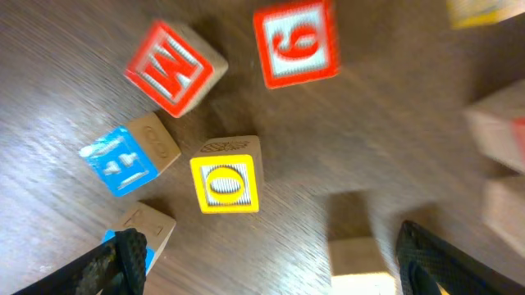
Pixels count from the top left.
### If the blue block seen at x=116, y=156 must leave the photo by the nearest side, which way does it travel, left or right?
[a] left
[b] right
a

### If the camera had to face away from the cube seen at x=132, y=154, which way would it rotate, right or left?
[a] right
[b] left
a

